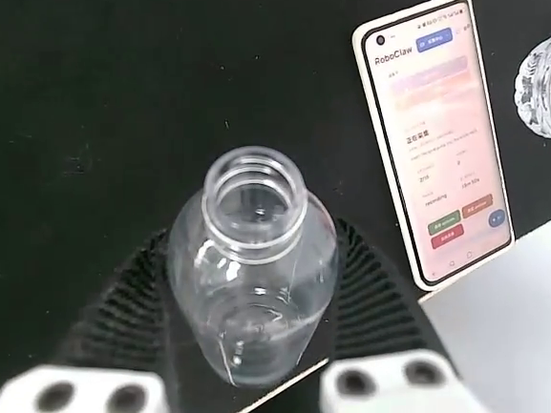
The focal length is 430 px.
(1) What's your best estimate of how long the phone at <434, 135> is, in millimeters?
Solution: ~158 mm
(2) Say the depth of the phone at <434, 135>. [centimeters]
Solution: ~24.4 cm
